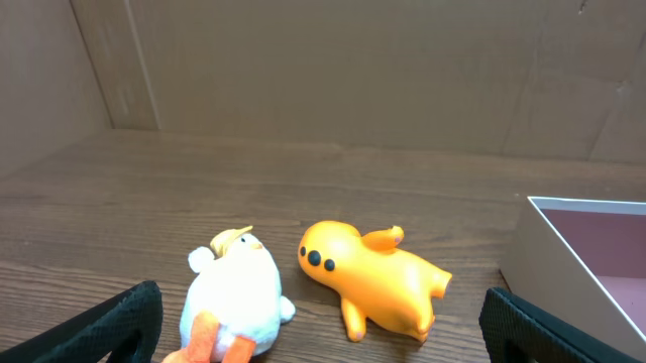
tool tip to the white duck toy @ (234, 296), distance please
Answer in cm. Number only.
15.6
gripper has to go right for the orange toy @ (379, 277)? Write 1 for yes and 0 for no.
1
How far does the TCP still need to travel forward to reach the level of the orange toy @ (379, 277)? Answer in cm. Number only.
13.2
